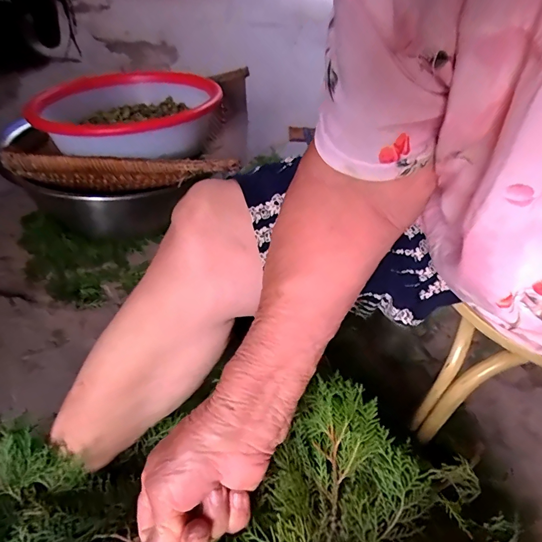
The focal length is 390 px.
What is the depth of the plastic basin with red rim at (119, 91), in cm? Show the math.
Edge pixels: (23, 108), (217, 108)
Physical span ≈ 38.5 cm
Apparent span = 217 - 23 = 194 px
Depth = focal length × physical span / apparent span = 390 × 38.5 / 194 = 77.4 cm
